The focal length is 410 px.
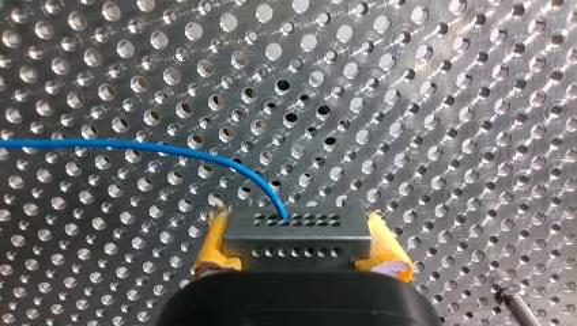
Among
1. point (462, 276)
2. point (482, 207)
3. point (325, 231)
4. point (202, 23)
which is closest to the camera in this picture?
point (325, 231)

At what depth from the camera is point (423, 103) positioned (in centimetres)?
23.7

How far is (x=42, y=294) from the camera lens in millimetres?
297

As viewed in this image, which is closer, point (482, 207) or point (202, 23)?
point (202, 23)

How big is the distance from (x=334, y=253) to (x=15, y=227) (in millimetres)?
255

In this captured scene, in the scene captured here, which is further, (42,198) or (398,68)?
(42,198)

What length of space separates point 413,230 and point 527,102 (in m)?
0.10

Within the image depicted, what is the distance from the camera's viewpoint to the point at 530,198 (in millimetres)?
259

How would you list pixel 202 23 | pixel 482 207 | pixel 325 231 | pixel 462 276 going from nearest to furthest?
1. pixel 325 231
2. pixel 202 23
3. pixel 482 207
4. pixel 462 276

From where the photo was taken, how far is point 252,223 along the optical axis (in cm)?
11.8

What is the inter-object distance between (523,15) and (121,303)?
1.030 ft

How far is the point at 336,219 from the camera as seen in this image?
4.72 inches

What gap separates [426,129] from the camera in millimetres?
243

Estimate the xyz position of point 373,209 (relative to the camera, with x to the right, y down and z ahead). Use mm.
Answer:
(54, 23, 265)

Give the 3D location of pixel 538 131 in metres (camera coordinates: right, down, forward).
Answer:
(0.146, -0.026, 0.242)

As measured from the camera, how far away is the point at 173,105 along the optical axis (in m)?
0.24

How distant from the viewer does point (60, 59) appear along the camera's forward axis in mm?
232

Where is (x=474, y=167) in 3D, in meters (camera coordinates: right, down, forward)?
(0.113, -0.004, 0.252)

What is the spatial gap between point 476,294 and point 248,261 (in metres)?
0.23

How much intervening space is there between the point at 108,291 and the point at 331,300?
0.26 meters

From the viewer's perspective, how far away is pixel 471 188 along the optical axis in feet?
0.84

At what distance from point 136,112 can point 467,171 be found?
20.3cm

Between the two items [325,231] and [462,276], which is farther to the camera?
[462,276]
